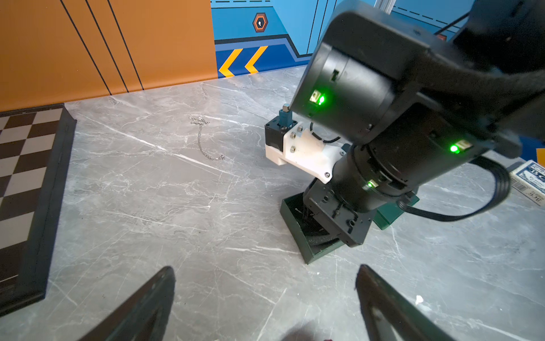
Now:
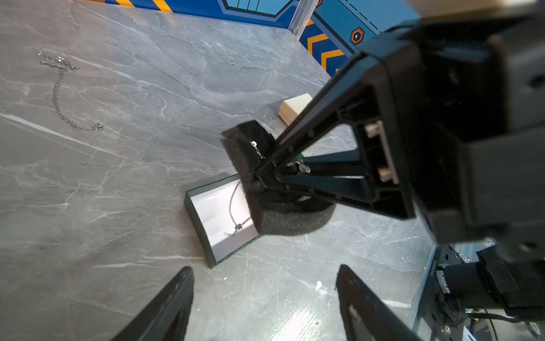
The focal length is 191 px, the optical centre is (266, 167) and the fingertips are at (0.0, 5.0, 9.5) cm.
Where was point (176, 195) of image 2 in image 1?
[274, 203]
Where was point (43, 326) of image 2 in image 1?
[203, 280]
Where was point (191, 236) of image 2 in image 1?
[287, 235]
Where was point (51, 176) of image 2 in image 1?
[200, 189]
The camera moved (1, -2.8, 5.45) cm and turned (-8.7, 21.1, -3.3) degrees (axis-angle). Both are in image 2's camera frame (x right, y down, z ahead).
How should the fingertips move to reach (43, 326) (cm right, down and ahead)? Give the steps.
Same point in image 1: (203, 280)
Lens distortion: small
Corrected for the turn = (203, 280) rotated by (8.7, -21.1, 3.3) degrees = (112, 257)
Disparity in x = 112 - 43 = 69 px
Pixels from centre = 112 - 266 = -154 px
Depth = (focal length * move right - pixels from centre * move ahead) / disparity = (191 * 1 - (-154) * 5.45) / 69 = (191 - (-839.3)) / 69 = 1030.3 / 69 = 14.9 cm
Right of the camera ~ -17.5 cm
Down from the camera ~ 11.7 cm
From the fingertips = (right, down, depth) - fingertips = (-17.5, 11.7, 14.9) - (0.0, 5.0, 9.5) = (-17.5, 6.7, 5.4) cm
Between the fingers? no
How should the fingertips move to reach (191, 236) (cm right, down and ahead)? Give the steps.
Same point in image 1: (287, 235)
Lens distortion: small
Corrected for the turn = (287, 235) rotated by (8.7, -21.1, 3.3) degrees = (213, 204)
Disparity in y = 204 - 236 = -32 px
Pixels from centre = 204 - 167 = 37 px
Depth = (focal length * move down - pixels from centre * move ahead) / disparity = (191 * (-2.8) - 37 * 5.45) / (-32) = (-534.8 - 201.65) / (-32) = -736.45 / (-32) = 23.0 cm
Right of the camera ~ -9.1 cm
Down from the camera ~ 7.8 cm
From the fingertips = (right, down, depth) - fingertips = (-9.1, 7.8, 23.0) - (0.0, 5.0, 9.5) = (-9.1, 2.8, 13.5) cm
Between the fingers? no
